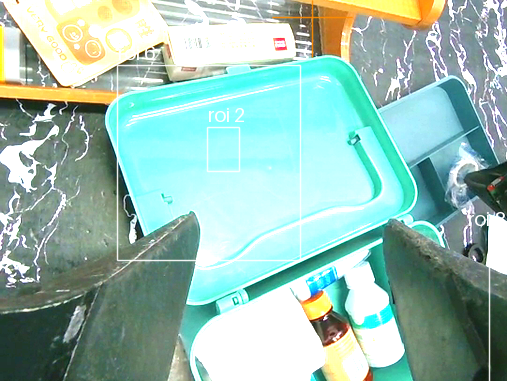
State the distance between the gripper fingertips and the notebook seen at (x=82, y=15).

292 mm.

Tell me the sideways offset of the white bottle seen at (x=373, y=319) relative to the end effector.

Right 80 mm.

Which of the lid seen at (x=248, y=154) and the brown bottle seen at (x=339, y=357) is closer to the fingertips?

The lid.

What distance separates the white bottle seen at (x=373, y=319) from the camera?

358 mm.

